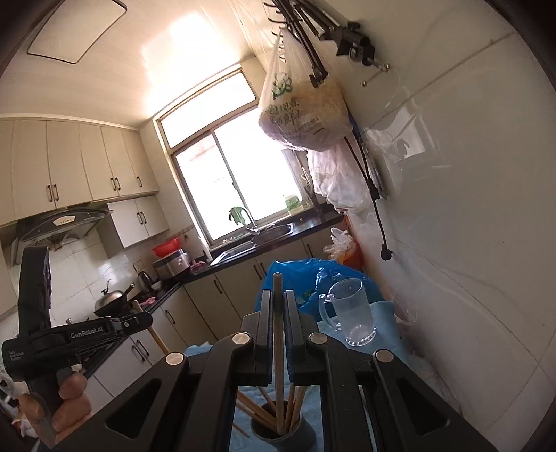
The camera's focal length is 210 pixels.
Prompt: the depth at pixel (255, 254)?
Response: 157.2 cm

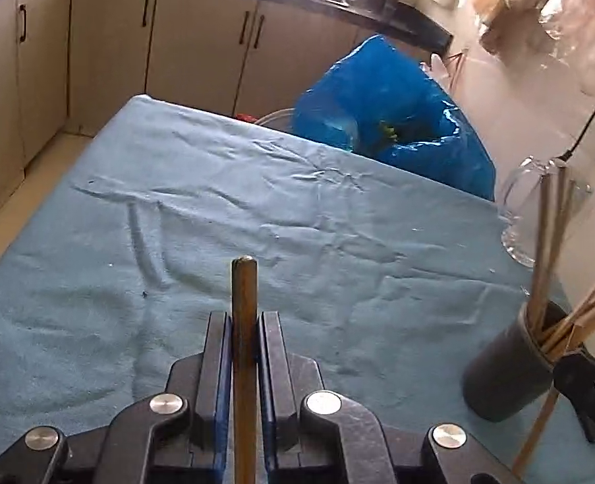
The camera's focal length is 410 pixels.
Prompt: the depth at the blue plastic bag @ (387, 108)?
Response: 84.1 cm

